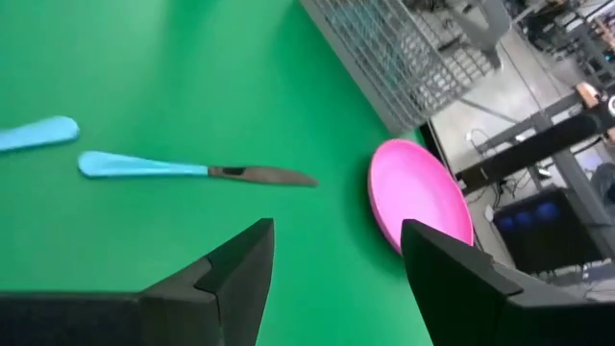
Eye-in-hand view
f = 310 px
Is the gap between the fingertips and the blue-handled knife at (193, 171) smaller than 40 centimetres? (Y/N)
Y.

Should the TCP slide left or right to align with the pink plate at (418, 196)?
I'd say right.

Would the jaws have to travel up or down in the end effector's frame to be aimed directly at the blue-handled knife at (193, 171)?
The gripper should go down.

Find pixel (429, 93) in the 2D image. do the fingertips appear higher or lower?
The fingertips are lower in the 2D image.

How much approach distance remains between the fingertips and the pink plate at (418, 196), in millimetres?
325 millimetres more.

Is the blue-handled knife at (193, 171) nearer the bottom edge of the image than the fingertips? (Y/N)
N.

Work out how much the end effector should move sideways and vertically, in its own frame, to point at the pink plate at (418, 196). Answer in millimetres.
It's 152 millimetres to the right and 137 millimetres down.

